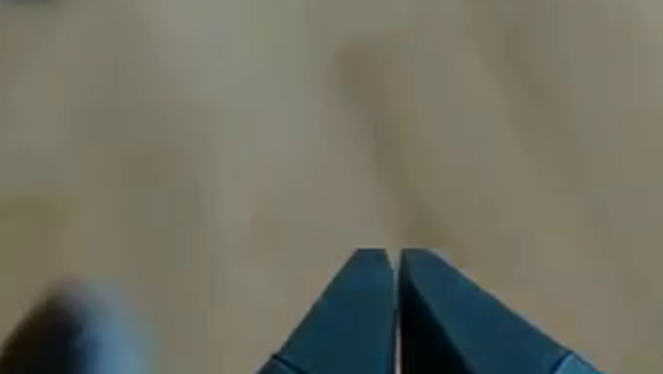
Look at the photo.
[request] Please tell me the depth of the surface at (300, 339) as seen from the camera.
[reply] 7.9 centimetres.
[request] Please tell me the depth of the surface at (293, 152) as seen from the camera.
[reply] 23.9 centimetres.
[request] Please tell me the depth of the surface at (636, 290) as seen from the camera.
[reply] 20.3 centimetres.
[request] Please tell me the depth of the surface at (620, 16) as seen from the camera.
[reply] 23.2 centimetres.
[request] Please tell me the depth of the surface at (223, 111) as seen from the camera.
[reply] 24.9 centimetres.
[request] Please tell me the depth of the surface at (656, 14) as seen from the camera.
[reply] 22.9 centimetres.
